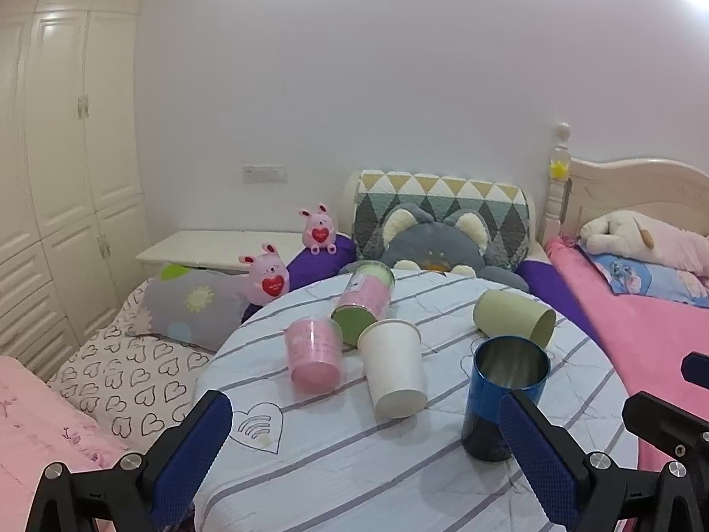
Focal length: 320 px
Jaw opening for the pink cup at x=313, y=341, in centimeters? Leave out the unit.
5.9

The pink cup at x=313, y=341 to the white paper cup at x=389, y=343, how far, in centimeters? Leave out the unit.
8.3

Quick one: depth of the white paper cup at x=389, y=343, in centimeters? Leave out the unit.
33.3

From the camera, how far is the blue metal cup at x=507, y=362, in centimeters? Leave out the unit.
26.5

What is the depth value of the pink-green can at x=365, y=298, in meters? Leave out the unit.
0.412

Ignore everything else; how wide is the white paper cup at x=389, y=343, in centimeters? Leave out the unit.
6.0

